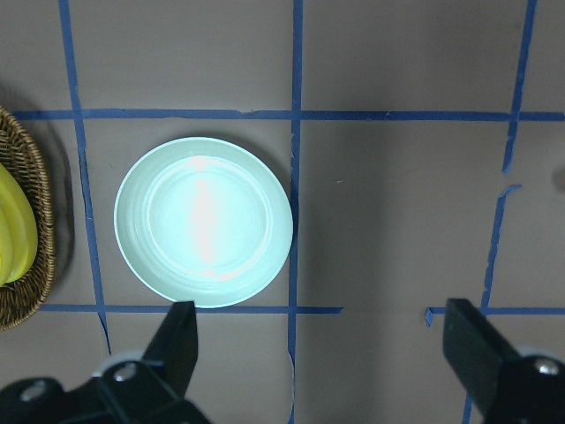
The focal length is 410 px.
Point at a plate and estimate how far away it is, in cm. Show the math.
Pixel: (203, 216)
Opposite edges: (115, 201), (291, 242)
Apparent size = sqrt((291 - 115)^2 + (242 - 201)^2) = 181 px
Real size ≈ 19.8 cm
Depth = focal length * real size / apparent size = 410 * 19.8 / 181 = 44.9 cm
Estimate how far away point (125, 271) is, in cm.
49.9
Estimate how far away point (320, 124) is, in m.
0.451
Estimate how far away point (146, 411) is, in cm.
8.2
